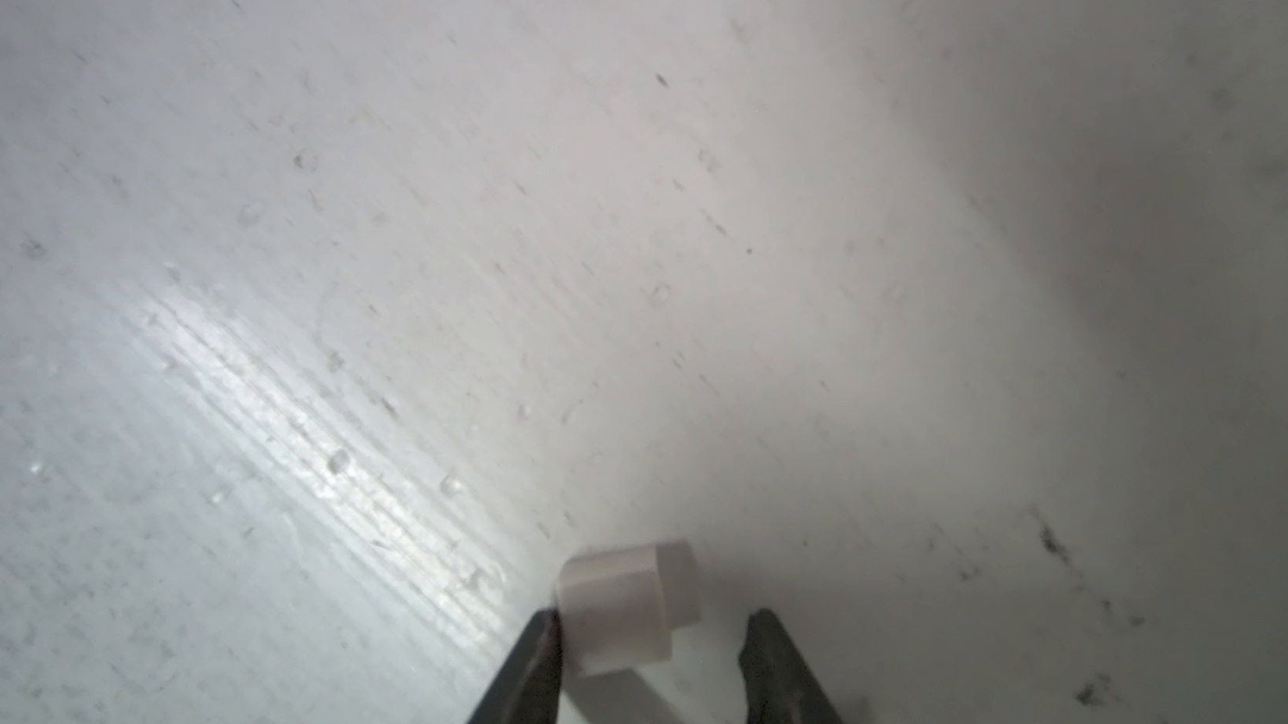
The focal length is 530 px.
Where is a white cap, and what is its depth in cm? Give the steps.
Position in the image: (622, 611)
Endpoints: (561, 619), (700, 593)
Apparent size = √((700 - 561)² + (619 - 593)²) = 141 px
True size ≈ 2.5 cm
Depth = focal length · true size / apparent size = 530 · 2.5 / 141 = 9.4 cm
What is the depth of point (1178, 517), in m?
0.095
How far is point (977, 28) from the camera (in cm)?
8.8
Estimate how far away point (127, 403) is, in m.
0.090
